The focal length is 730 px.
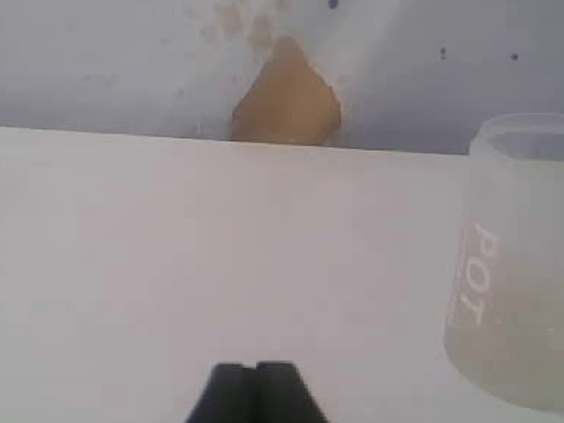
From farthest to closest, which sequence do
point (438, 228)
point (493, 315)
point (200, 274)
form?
1. point (438, 228)
2. point (200, 274)
3. point (493, 315)

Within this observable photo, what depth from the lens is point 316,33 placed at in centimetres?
64.9

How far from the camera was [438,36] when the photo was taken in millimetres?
654

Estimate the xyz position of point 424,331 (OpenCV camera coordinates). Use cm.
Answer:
(8.6, 7.2, 44.9)

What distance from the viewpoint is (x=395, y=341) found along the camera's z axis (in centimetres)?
43.8

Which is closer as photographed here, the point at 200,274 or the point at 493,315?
the point at 493,315

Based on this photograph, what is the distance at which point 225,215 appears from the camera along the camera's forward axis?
0.549 m

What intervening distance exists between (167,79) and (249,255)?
244 mm

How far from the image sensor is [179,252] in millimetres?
497

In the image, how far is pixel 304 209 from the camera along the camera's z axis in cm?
56.9

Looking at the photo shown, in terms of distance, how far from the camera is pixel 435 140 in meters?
0.728

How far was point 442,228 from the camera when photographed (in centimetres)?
56.3

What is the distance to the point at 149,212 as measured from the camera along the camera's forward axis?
1.782 feet

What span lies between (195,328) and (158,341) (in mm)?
25

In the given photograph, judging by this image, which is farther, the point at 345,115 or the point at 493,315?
the point at 345,115

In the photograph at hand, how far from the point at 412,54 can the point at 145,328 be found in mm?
374

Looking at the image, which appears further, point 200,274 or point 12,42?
point 12,42

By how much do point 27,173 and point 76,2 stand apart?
161 millimetres

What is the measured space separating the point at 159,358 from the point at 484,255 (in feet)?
0.598

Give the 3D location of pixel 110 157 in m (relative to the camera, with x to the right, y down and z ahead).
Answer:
(-0.148, -0.047, 0.624)

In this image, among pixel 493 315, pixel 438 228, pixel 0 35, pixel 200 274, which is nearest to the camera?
pixel 493 315

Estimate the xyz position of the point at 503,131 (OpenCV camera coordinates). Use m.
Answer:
(0.111, -0.040, 0.376)

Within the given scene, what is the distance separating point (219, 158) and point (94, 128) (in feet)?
0.506
